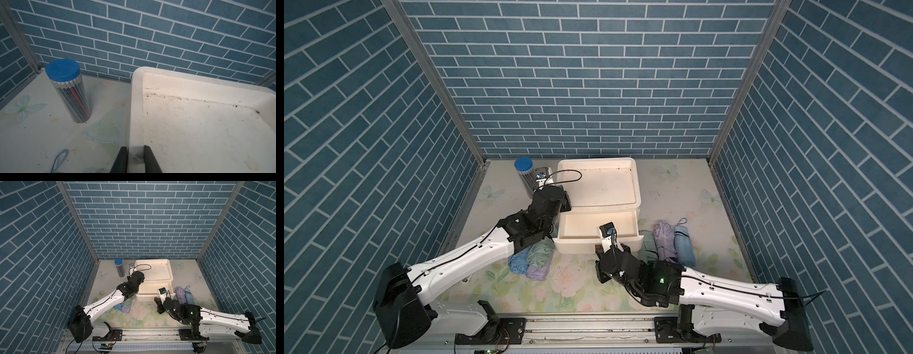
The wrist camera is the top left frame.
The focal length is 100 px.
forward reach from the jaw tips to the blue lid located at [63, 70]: 15.6 cm
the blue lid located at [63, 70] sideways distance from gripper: left: 16.3 cm
